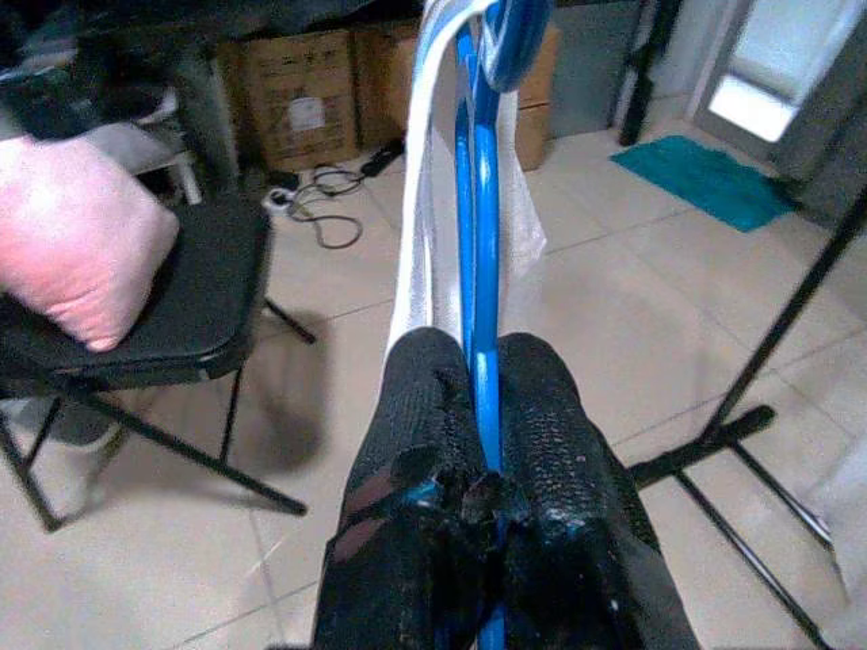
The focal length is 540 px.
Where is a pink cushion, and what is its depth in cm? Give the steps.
Pixel: (86, 236)
Edges: (20, 301), (115, 164)
Span in the image = sqrt((115 - 20)**2 + (301 - 164)**2) = 167 px
Physical span ~ 22.3 cm
Distance = focal length * physical span / span in the image = 540 * 22.3 / 167 = 72.1 cm
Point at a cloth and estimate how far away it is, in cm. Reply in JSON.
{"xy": [837, 500], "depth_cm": 85.3}
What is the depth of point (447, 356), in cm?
8.2
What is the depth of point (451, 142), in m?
0.111
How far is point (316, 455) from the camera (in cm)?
102.6
